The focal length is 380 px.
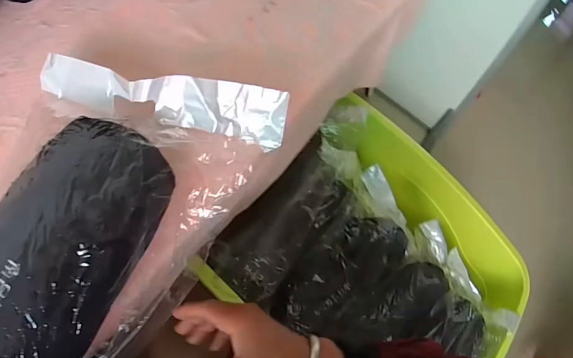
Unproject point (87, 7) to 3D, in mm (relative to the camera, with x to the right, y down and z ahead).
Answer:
(-291, -287, 502)

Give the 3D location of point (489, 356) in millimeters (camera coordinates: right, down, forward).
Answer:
(461, 345, 672)

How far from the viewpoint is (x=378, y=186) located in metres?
0.823

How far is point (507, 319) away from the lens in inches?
28.46

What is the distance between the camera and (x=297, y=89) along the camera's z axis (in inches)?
20.37

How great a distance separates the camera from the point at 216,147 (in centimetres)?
34.7

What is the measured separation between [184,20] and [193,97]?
0.803ft

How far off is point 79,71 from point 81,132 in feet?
0.386

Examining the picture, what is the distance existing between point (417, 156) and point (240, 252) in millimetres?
496

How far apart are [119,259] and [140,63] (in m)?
0.303

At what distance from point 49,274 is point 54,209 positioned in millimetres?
49

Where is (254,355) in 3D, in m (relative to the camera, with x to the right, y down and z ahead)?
(-0.023, 0.151, 0.303)

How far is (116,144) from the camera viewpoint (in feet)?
0.906

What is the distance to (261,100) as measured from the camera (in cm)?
34.0

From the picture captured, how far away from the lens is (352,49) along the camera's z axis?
0.567 metres

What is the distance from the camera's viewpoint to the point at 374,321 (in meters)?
0.680

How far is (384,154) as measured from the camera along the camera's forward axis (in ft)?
2.909
